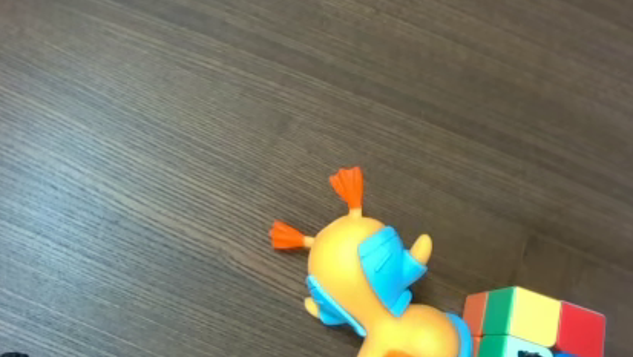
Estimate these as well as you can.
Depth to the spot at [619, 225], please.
13.1 in
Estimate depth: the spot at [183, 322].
10.2 in
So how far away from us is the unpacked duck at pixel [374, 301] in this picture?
9.3 in
